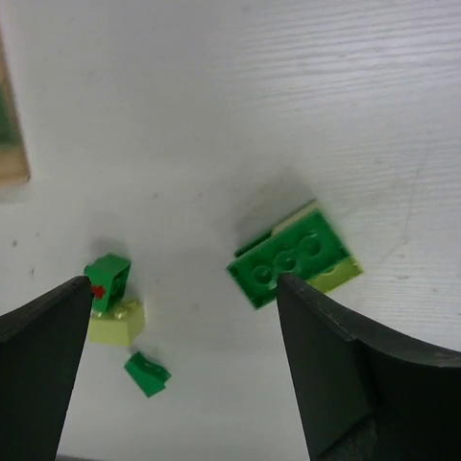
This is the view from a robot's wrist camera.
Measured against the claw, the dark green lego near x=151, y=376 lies left.
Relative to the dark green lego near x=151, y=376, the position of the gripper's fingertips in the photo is higher.
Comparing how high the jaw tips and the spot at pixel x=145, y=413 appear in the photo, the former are higher.
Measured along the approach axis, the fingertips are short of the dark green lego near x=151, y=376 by 0.02 m.
